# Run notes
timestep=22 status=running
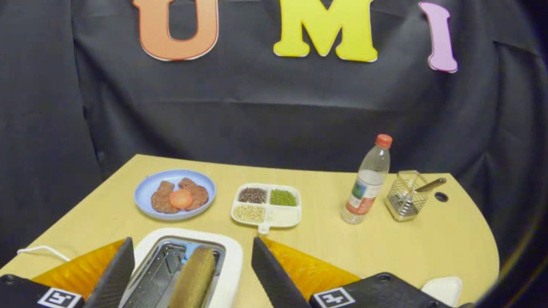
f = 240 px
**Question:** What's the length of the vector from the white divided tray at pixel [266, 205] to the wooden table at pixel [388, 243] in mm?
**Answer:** 321

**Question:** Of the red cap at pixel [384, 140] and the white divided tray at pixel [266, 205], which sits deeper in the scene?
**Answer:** white divided tray

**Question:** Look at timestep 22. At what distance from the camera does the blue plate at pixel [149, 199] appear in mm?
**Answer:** 515

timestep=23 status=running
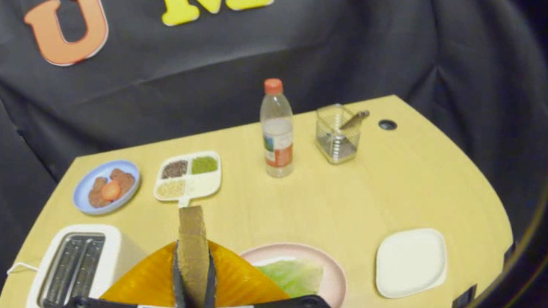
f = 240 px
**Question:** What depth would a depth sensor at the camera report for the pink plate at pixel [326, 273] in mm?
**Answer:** 323

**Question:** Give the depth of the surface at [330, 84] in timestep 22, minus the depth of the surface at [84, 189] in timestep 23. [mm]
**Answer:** 274

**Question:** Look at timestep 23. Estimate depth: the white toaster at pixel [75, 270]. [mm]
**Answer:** 179

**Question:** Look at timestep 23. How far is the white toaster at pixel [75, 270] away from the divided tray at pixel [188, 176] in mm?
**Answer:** 378

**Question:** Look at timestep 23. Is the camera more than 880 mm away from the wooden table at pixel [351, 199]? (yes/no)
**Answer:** No.

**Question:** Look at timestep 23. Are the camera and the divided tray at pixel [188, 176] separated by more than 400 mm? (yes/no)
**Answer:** Yes.

